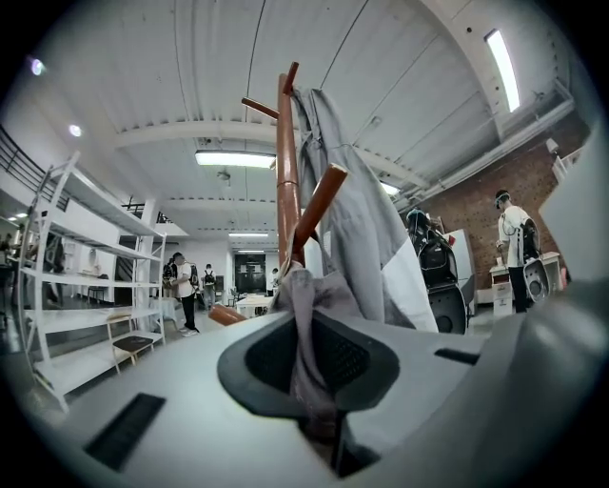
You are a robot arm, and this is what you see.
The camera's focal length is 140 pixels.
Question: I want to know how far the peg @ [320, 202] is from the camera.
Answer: Roughly 0.13 meters.

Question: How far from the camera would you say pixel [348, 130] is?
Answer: Roughly 1.61 meters.

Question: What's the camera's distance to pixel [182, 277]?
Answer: Roughly 2.18 meters.

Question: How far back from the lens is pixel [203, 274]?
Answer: Roughly 3.83 meters.

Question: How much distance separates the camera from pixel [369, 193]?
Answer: Roughly 0.20 meters.

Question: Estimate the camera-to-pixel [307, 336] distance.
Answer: Roughly 0.09 meters.

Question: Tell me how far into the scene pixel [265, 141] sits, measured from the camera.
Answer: Roughly 1.68 meters.

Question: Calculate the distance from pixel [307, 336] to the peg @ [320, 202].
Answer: Roughly 0.11 meters.

